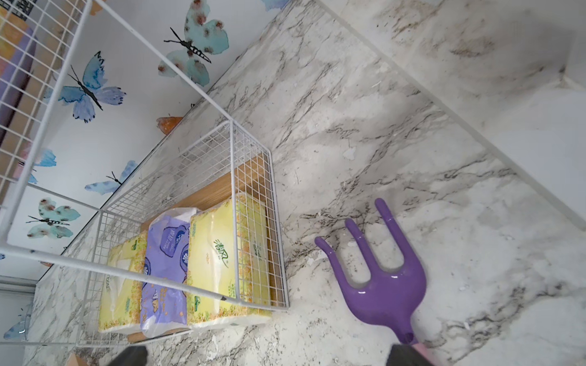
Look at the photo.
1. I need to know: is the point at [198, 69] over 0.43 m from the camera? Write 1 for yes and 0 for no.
1
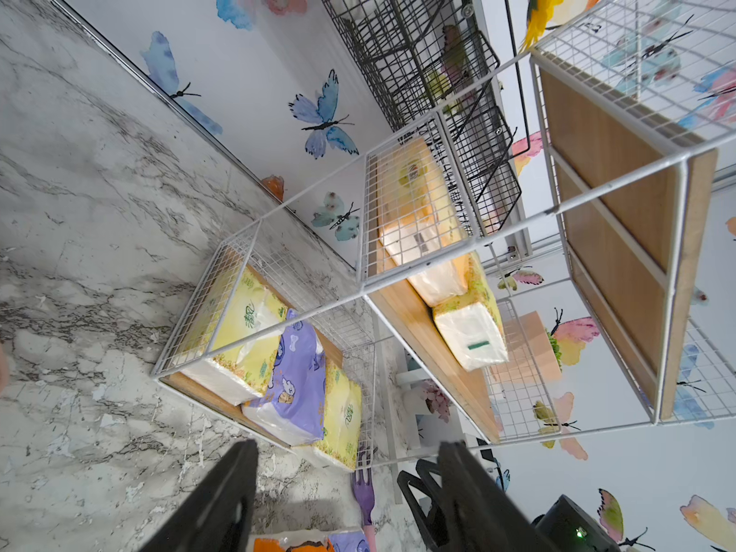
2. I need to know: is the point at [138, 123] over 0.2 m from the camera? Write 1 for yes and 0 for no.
1
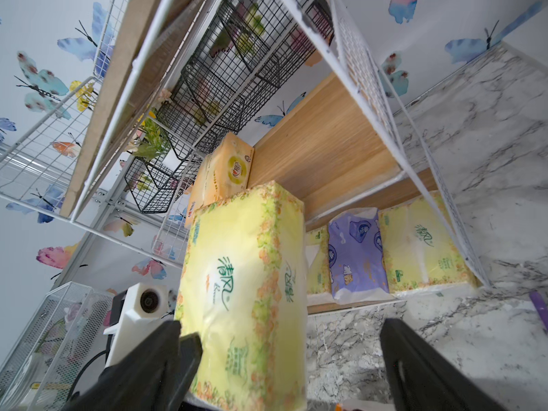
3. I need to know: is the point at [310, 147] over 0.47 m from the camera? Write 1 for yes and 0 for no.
0
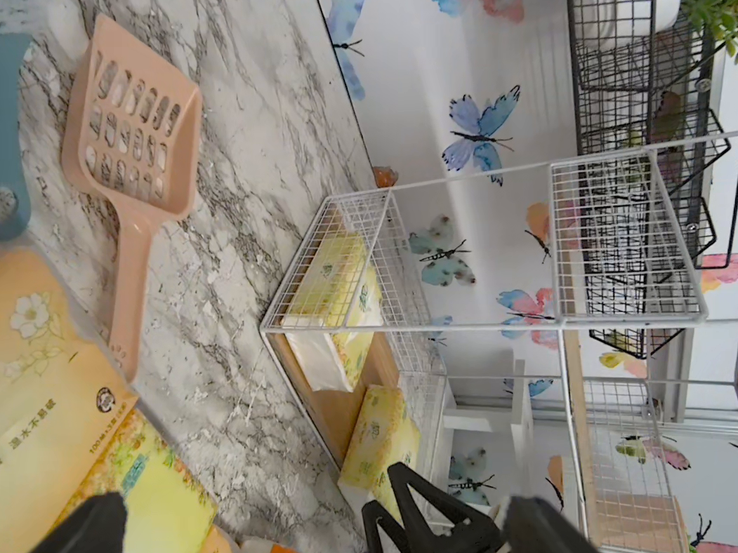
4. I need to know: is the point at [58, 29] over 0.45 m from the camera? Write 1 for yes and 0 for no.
0
